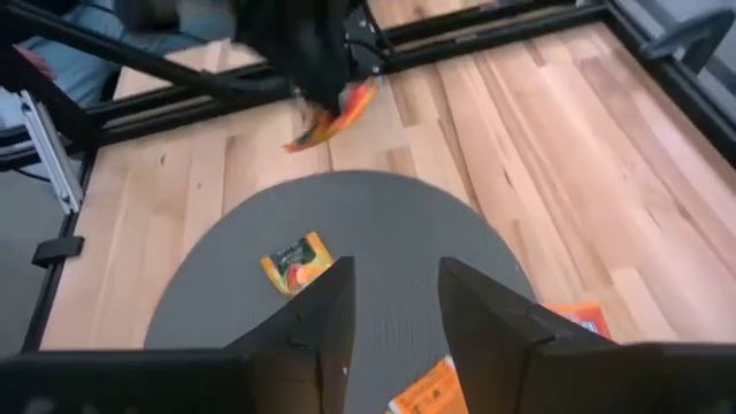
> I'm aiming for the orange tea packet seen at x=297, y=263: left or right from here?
Left!
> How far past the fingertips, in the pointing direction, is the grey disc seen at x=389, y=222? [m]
Approx. 0.263 m.
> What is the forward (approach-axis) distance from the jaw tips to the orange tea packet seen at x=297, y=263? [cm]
Around 23.4 cm to go.
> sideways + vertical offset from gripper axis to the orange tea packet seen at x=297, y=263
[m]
The gripper should go 0.078 m left and 0.127 m down.
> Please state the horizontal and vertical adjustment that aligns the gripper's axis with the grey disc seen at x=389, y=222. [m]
The alignment correction needed for the grey disc seen at x=389, y=222 in the end effector's frame is 0.015 m right and 0.094 m down.
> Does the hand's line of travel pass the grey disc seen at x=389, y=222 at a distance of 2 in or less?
no
